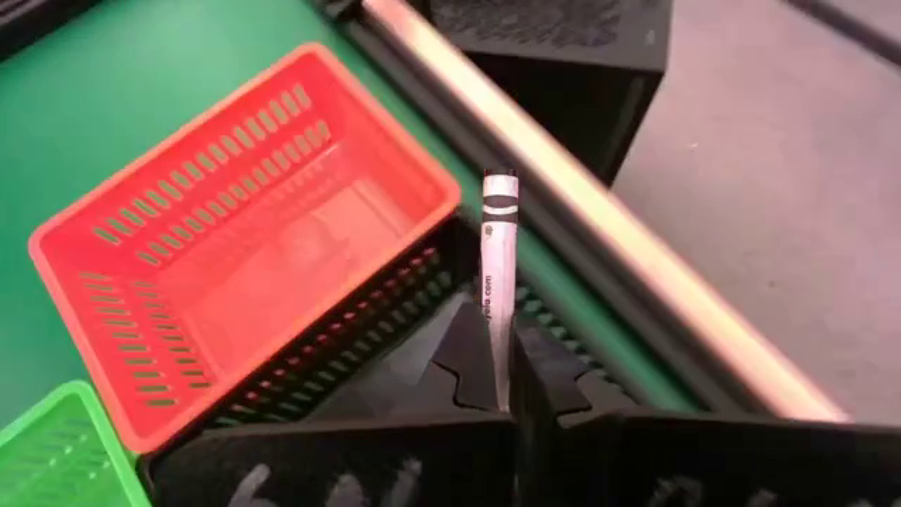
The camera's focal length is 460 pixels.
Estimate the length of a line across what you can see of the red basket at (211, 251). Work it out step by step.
Physical span ≈ 15.2 cm
Edge pixels: (80, 350), (390, 118)
Apparent span = √((390 − 80)² + (350 − 118)²) = 387 px
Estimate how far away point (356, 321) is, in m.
0.19
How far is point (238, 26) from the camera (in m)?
0.30
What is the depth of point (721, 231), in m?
1.04
